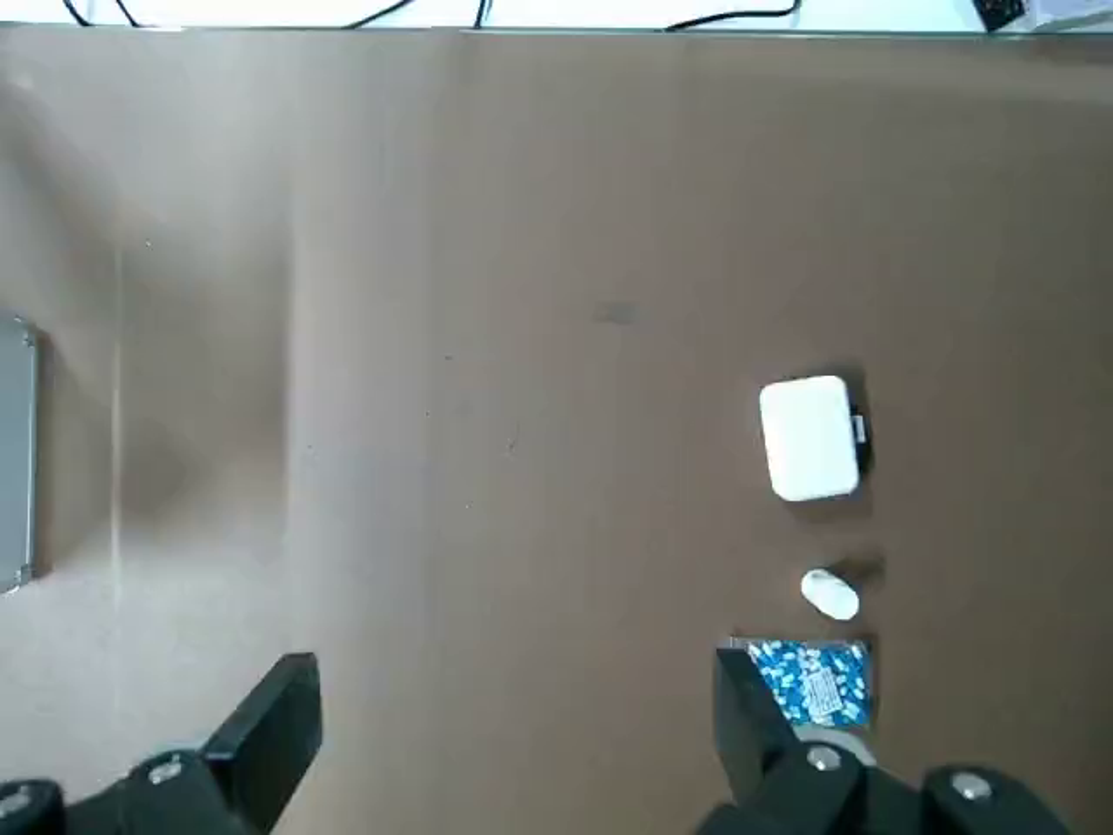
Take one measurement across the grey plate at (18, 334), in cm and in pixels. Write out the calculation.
True size ≈ 24.3 cm
Edges: (19, 320), (19, 585)
Apparent size = 585 - 320 = 265 px
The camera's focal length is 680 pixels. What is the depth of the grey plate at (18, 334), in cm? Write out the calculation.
Depth = focal length * true size / apparent size = 680 * 24.3 / 265 = 62.4 cm
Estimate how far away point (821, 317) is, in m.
0.631
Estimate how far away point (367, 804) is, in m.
0.643
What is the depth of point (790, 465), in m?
0.606
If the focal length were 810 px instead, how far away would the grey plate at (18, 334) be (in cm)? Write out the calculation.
Depth = focal length * true size / apparent size = 810 * 24.3 / 265 = 74.3 cm
